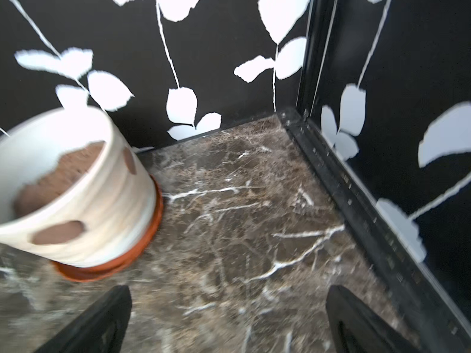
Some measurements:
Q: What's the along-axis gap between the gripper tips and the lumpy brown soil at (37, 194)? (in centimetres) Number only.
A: 20.6
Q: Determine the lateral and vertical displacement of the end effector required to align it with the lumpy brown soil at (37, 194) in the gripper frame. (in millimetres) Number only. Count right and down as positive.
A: [-297, 74]
